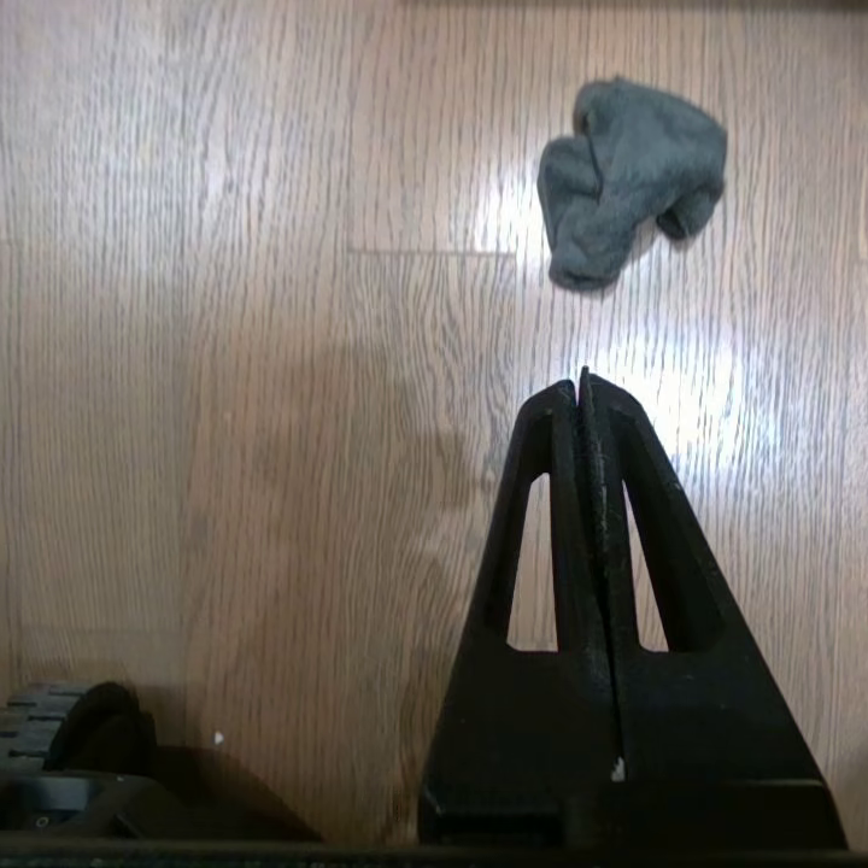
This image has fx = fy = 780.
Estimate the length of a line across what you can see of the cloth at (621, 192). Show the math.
True size ~ 12.9 cm
Edges: (541, 152), (701, 232)
Size in the image = sqrt((701 - 541)**2 + (232 - 152)**2) = 179 px
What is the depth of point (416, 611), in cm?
59.2
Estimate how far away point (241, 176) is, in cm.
58.3
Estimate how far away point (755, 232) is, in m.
0.579
